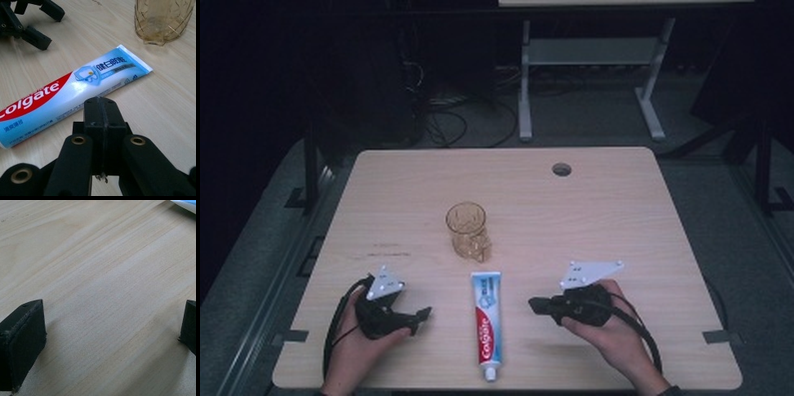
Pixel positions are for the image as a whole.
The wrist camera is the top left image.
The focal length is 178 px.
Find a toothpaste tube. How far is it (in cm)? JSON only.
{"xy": [71, 98], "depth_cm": 18.7}
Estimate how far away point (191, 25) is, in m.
0.26
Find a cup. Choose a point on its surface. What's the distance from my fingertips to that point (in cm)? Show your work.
Where the fingertips would meet: pixel (94, 108), depth ~ 11.2 cm
Cup: pixel (163, 20), depth ~ 21.4 cm
Ahead = object depth - fingertip depth = 21.4 - 11.2 = 10.2 cm
Right of the fingertips ~ 9.2 cm
Down from the fingertips ~ -10.0 cm
Distance = sqrt(ahead**2 + right**2 + down**2) = sqrt(10.2**2 + 9.2**2 + (-10.0)**2) = 17.0 cm
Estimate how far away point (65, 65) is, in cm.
25.5
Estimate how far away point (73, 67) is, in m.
0.25
